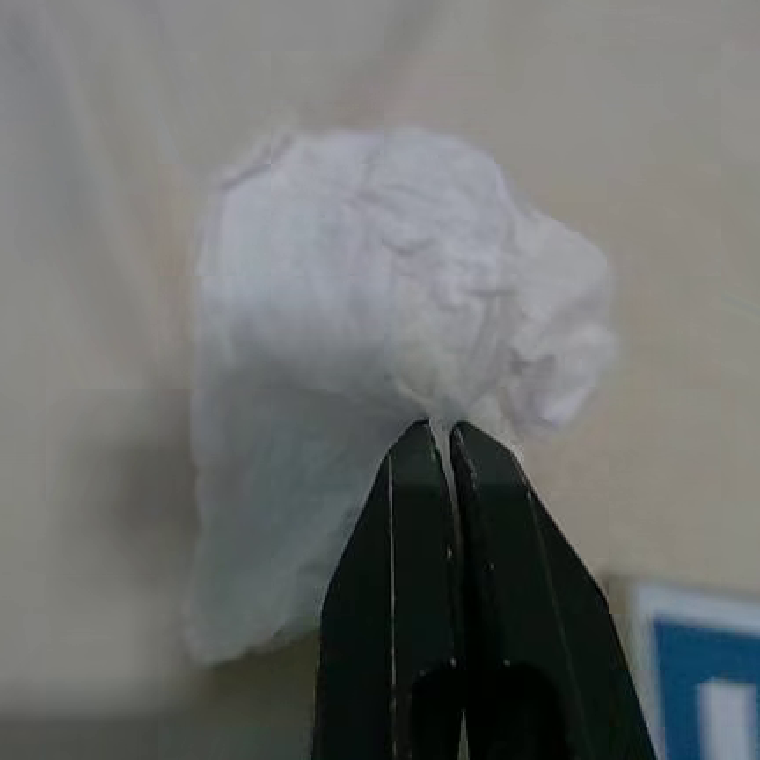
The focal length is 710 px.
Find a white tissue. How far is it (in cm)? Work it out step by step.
Position in the image: (380, 289)
Endpoints: (194, 393), (581, 403)
Size in pixels = √((581 - 194)² + (403 - 393)²) = 387 px
Real size ≈ 6.6 cm
Distance = focal length × real size / size in pixels = 710 × 6.6 / 387 = 12.1 cm
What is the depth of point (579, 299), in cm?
11.6
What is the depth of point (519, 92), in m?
0.17
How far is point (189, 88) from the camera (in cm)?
15.8
